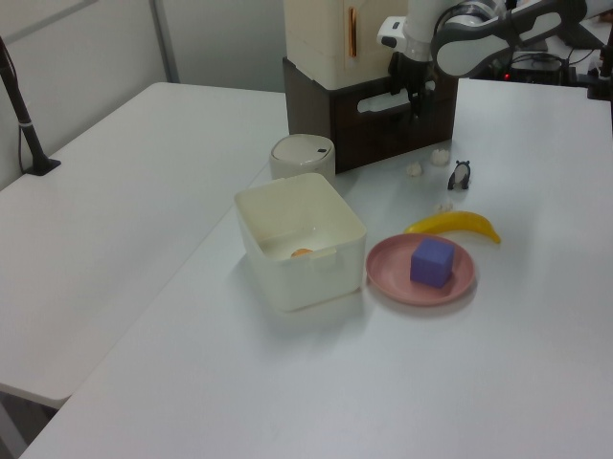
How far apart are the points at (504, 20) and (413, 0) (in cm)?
19.5
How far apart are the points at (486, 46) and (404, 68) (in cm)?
23.9
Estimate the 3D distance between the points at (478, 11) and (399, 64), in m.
0.22
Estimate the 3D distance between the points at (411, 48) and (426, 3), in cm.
10.5
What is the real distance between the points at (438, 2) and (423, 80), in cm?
19.6
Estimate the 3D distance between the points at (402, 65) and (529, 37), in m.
0.30
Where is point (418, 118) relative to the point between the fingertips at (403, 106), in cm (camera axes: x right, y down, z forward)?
2.5, 3.4, -4.1
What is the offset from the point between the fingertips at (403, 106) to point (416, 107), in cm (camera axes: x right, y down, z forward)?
1.5, 1.7, -6.9
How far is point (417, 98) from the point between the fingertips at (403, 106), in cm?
7.6
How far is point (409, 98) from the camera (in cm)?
124.4
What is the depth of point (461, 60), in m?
1.00
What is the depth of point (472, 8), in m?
1.01
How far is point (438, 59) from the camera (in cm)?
102.4
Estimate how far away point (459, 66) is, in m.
1.01
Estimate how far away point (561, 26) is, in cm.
90.8
